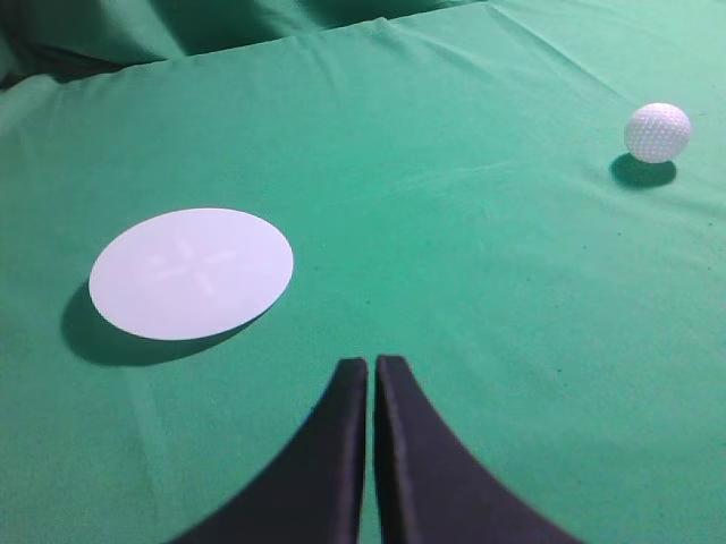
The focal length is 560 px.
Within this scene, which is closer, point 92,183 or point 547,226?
point 547,226

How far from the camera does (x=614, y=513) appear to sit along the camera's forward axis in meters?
0.21

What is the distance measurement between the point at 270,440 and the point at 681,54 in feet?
1.65

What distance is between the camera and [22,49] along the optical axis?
615 millimetres

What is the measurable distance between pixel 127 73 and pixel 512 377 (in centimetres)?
55.3

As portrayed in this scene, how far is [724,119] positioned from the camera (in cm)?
42.3

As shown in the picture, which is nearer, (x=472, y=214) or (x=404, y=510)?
(x=404, y=510)

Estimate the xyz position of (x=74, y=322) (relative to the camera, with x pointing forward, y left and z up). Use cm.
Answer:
(32.3, 16.6, -4.0)

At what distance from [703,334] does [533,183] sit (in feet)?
0.49

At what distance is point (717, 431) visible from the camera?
23.5cm

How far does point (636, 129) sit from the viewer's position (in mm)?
371

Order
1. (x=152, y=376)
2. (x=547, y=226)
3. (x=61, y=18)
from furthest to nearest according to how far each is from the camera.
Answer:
1. (x=61, y=18)
2. (x=547, y=226)
3. (x=152, y=376)

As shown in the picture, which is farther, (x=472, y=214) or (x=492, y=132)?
(x=492, y=132)

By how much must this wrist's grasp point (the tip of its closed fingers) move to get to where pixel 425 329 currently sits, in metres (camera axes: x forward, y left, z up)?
(0.173, -0.031, -0.008)

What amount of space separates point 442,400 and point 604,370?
0.254ft

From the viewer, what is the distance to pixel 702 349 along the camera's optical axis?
26.7 cm

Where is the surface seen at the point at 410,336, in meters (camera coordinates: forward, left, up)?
(0.291, -0.025, -0.043)

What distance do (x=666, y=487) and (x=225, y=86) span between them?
50.7 cm

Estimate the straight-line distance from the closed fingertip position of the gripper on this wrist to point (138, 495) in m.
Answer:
0.17

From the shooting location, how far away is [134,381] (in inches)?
11.22

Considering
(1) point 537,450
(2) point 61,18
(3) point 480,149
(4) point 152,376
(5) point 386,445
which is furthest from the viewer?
(2) point 61,18

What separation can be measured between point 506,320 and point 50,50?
591 mm

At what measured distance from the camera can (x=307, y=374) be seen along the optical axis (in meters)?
0.28

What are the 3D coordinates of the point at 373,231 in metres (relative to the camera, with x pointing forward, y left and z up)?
(0.362, -0.007, 0.014)

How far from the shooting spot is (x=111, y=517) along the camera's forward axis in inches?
9.10

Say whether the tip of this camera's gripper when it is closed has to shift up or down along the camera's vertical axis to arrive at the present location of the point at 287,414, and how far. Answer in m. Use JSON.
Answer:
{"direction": "down", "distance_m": 0.044}

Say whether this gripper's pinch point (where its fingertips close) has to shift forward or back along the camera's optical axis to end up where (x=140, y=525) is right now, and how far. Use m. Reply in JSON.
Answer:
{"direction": "forward", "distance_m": 0.107}
